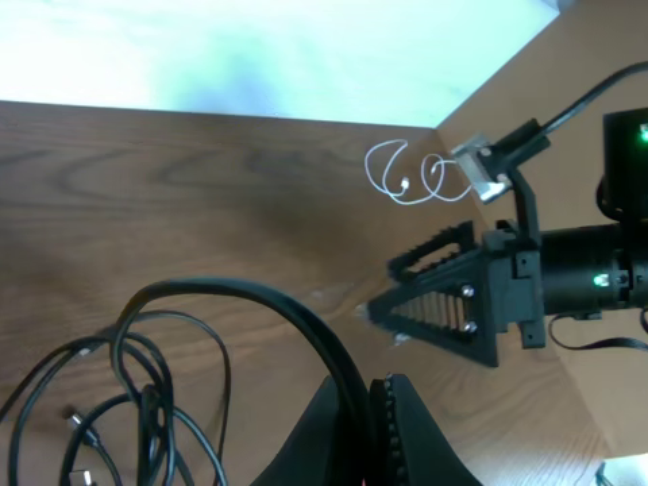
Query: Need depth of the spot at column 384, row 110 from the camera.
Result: The camera is 0.864 m from the spot at column 384, row 110.
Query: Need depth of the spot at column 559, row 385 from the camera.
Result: The camera is 0.845 m from the spot at column 559, row 385.
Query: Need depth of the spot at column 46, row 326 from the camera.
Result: The camera is 0.436 m from the spot at column 46, row 326.
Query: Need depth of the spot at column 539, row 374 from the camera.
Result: The camera is 0.821 m from the spot at column 539, row 374.
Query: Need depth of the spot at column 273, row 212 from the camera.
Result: The camera is 0.648 m from the spot at column 273, row 212.
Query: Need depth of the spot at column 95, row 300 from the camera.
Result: The camera is 0.469 m from the spot at column 95, row 300.
